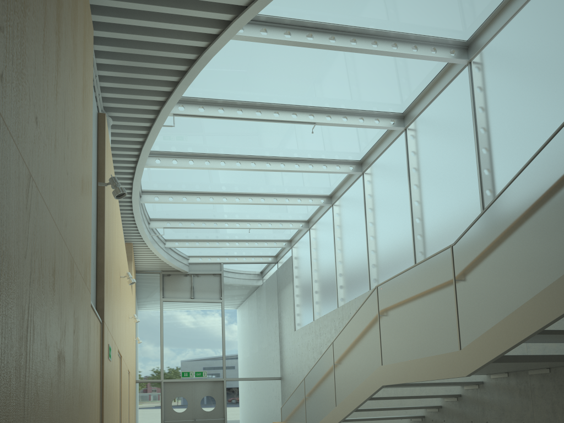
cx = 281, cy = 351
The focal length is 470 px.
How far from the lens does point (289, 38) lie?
5803 millimetres

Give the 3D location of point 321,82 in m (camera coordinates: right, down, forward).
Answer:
(0.59, -4.03, 7.01)

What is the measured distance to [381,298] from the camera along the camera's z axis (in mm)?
5752

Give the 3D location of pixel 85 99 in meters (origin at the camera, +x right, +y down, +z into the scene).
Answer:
(-1.30, -1.67, 3.10)

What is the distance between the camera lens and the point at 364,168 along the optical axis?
9.70 meters

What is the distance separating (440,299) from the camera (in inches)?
181

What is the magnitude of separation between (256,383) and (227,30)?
1148 cm

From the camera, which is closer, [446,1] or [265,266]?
[446,1]

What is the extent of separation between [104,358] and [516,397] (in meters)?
4.73

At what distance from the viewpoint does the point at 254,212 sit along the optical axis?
12.1m

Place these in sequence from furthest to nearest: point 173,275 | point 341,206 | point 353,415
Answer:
point 173,275 > point 341,206 > point 353,415

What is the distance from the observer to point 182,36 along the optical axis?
5.22m

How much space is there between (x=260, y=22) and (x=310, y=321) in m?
8.08

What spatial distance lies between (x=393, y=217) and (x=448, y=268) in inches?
176

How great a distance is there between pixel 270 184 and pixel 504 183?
5.69 metres

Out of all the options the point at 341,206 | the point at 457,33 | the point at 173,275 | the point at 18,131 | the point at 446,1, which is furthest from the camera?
the point at 173,275

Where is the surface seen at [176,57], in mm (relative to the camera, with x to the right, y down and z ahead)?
(-1236, -3451, 5482)

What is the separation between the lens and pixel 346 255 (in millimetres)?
10671

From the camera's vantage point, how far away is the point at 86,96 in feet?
10.3

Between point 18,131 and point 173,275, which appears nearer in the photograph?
point 18,131

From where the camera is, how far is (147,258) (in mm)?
13665

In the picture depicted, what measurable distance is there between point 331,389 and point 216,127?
15.8 ft

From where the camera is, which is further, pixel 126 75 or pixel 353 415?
pixel 353 415
